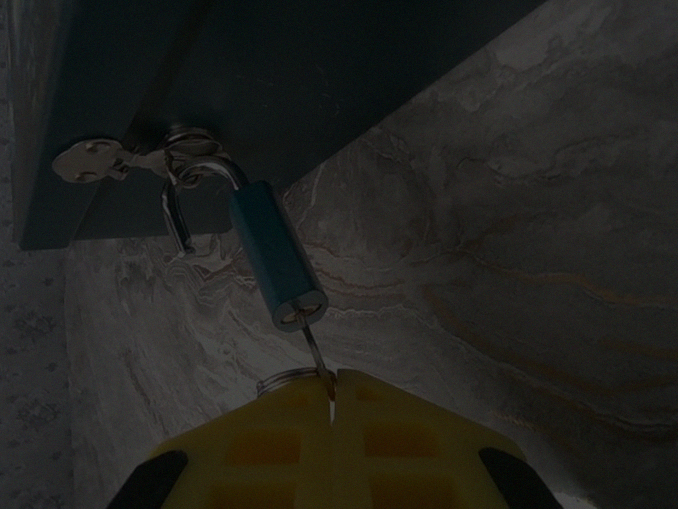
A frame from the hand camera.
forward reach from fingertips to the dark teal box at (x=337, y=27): 0.020 m
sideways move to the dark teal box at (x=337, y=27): 0.001 m right
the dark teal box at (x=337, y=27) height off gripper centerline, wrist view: 0.067 m up
